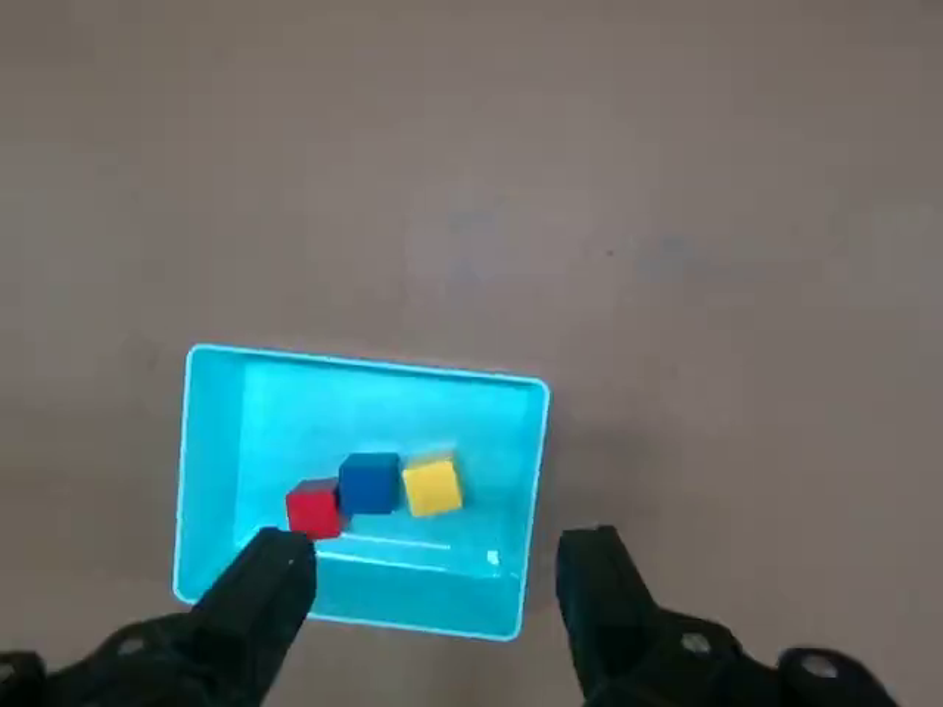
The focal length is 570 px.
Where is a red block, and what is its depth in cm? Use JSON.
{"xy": [313, 508], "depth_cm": 55.4}
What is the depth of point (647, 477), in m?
0.59
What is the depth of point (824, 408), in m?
0.58
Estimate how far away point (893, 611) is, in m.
0.60
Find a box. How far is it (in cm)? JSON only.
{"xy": [370, 405], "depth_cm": 59.5}
